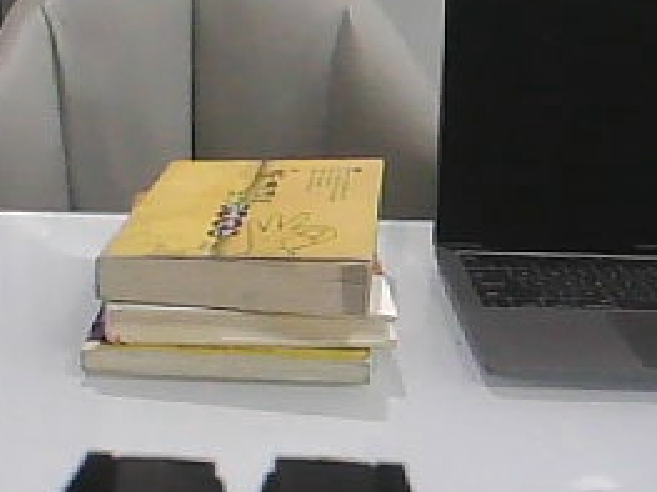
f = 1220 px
Q: From the camera's point of view, is the point at (468, 93) or the point at (93, 21) farther away?
A: The point at (93, 21).
Q: Determine whether the point at (241, 168) is positioned farther from the camera than the point at (183, 128).
A: No.
Q: Could you estimate how far the point at (560, 488) is from the camera? [centimeters] A rough figure will do.
A: 55 cm.
Q: Tell me if the point at (283, 136) is nearer to the camera than 48 cm.
A: No.
